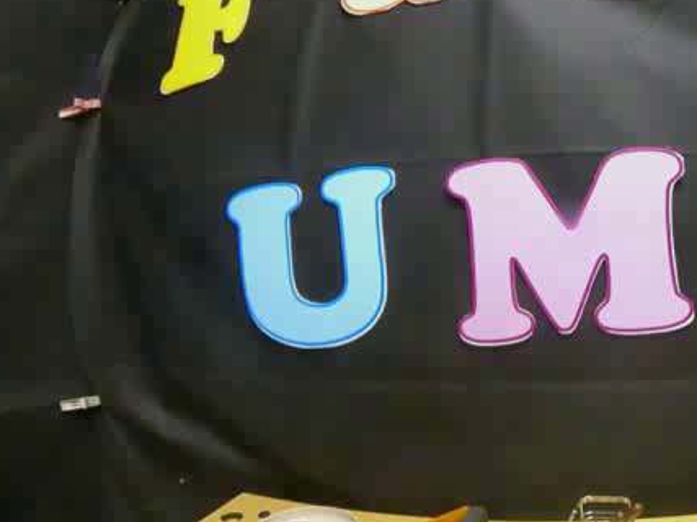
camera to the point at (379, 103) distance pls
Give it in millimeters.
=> 885 mm
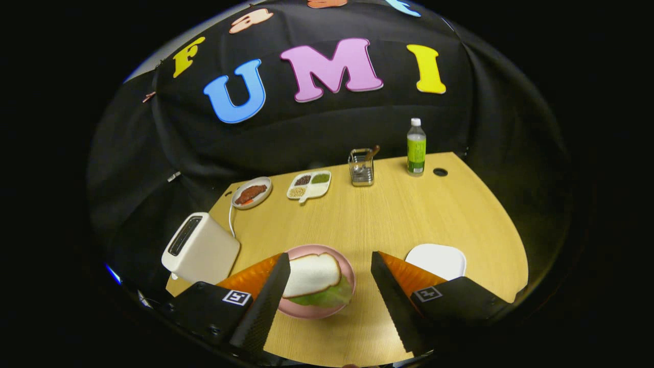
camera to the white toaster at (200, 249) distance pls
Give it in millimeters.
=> 279 mm
